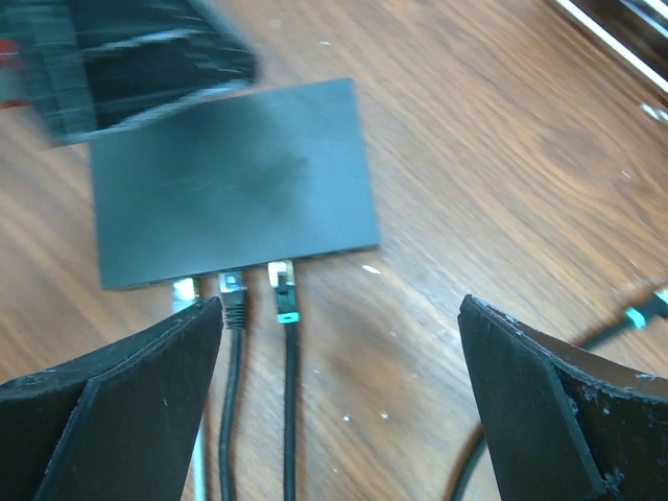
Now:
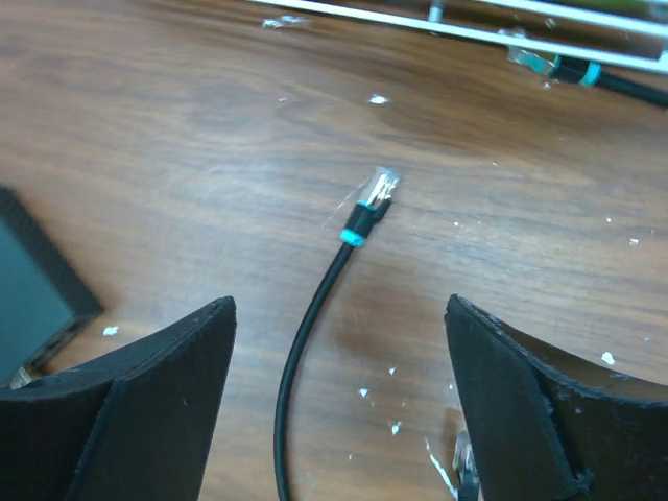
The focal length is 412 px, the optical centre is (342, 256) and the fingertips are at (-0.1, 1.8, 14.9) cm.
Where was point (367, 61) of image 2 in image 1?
out of view
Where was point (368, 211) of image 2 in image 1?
[664, 305]
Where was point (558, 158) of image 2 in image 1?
out of view
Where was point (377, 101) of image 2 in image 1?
out of view
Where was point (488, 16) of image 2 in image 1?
out of view
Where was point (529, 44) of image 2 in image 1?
out of view
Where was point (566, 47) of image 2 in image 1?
out of view
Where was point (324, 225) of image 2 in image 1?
[606, 293]
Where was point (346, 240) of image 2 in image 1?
[630, 318]
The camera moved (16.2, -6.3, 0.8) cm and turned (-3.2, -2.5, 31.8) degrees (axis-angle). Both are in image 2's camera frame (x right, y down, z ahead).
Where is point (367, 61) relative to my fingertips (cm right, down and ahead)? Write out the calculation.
Same point in image 1: out of view, so can't triangulate
Depth ≈ 22.5 cm
Right of the camera ≈ 1.4 cm
Down from the camera ≈ -10.8 cm
Offset = (right, down, depth) - fingertips = (1.4, -10.8, 22.5) - (-0.1, 1.8, 14.9) = (1.5, -12.6, 7.6) cm
Is that point where the fingertips would close? no
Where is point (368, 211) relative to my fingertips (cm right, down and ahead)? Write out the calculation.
Same point in image 1: (664, 305)
Lens distortion: small
With the camera's turn undone = (664, 305) rotated by (3.2, 2.5, -31.8) degrees = (666, 95)
Shift in x = 666 - 368 = 298 px
Pixels from centre = 666 - 342 = 324 px
Depth = (focal length · move right - pixels from centre · move ahead) / shift = (412 · 16.2 - 324 · 0.8) / 298 = (6674.4 - 259.2) / 298 = 6415.2 / 298 = 21.5 cm
Right of the camera = (x - centre x) · depth / focal length = (368 - 342) · 21.5 / 412 = 1.4 cm
Down from the camera = (y - centre y) · depth / focal length = (211 - 256) · 21.5 / 412 = -2.3 cm
Offset = (right, down, depth) - fingertips = (1.4, -2.3, 21.5) - (-0.1, 1.8, 14.9) = (1.5, -4.1, 6.6) cm
Is that point where the fingertips would close? no
